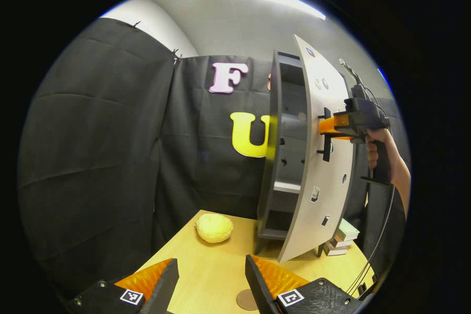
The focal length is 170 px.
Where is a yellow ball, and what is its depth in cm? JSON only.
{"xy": [214, 225], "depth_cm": 75.2}
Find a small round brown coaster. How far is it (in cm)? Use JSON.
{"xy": [246, 303], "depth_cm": 39.2}
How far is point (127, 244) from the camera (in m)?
1.099
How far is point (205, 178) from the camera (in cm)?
112.5
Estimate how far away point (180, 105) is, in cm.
104.6
